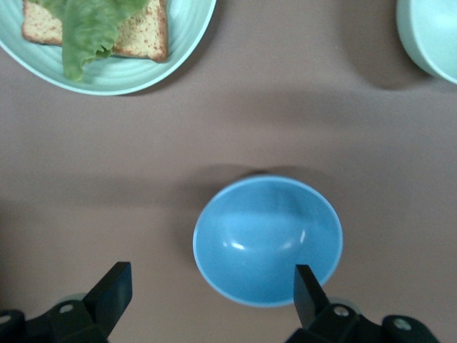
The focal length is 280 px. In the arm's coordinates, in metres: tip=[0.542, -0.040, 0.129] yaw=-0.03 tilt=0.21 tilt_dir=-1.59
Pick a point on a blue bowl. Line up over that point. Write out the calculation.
Blue bowl: pixel (268, 239)
Where the gripper would land: (219, 206)
Gap right in the image ~ 0.052 m
Gap up in the image ~ -0.050 m
Image right, in the arm's axes = (cos(yaw), sin(yaw)) = (cos(-0.03), sin(-0.03)) = (1.000, -0.030)
Image up, in the arm's axes = (-sin(yaw), cos(yaw)) = (0.030, 1.000)
Move = gap right * image right + gap up * image up = 0.052 * (1.000, -0.030) + (-0.050) * (0.030, 1.000) = (0.050, -0.052) m
Goal = tip + move = (0.542, -0.040) + (0.050, -0.052) = (0.592, -0.092) m
Length of the move = sqrt(0.050**2 + (-0.052)**2) = 0.072 m
Lined up before moving (within 0.02 m)? 0.072 >= 0.02, so no
